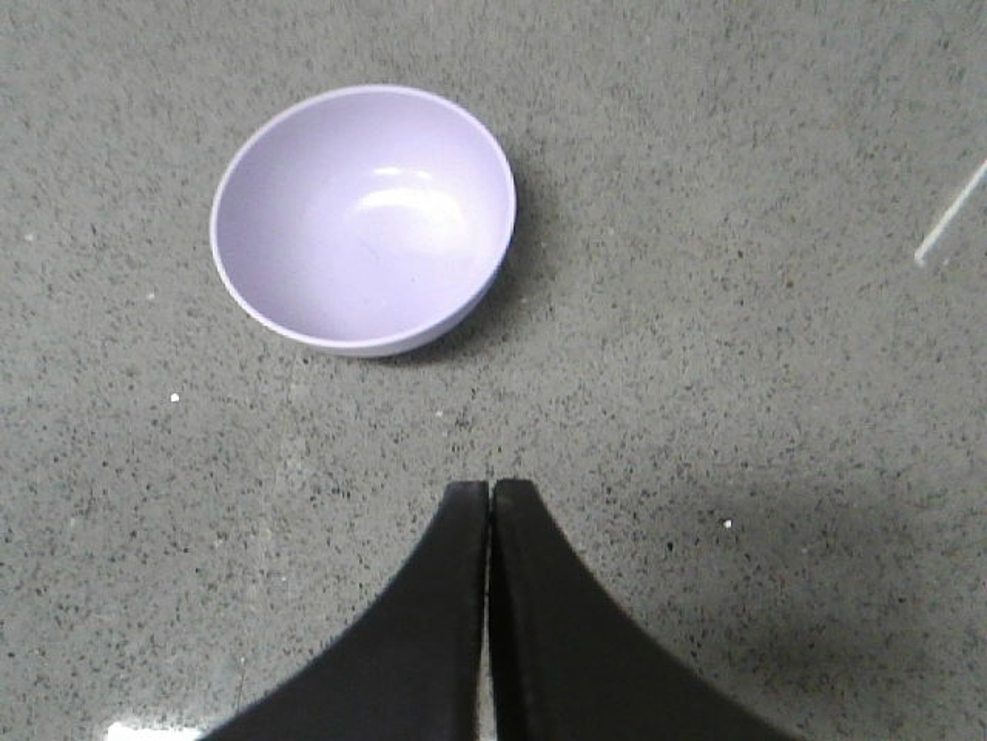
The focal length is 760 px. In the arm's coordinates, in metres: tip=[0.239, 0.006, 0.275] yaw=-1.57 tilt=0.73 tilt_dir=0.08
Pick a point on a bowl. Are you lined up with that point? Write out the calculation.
Bowl: pixel (361, 224)
Where the gripper would land if it went straight down: (514, 595)
Error right in the image ≈ -0.076 m
Error up in the image ≈ 0.174 m
Image right, in the arm's axes = (cos(yaw), sin(yaw)) = (cos(-1.57), sin(-1.57)) = (0.001, -1.000)
Image up, in the arm's axes = (-sin(yaw), cos(yaw)) = (1.000, 0.001)
Move = error right × image right + error up × image up = -0.076 × (0.001, -1.000) + 0.174 × (1.000, 0.001) = (0.174, 0.076) m
New position = tip + move = (0.239, 0.006) + (0.174, 0.076) = (0.413, 0.082) m
Distance to move = √(0.174² + 0.076²) = 0.190 m
Lined up (within 0.02 m)? 0.190 ≥ 0.02, so no
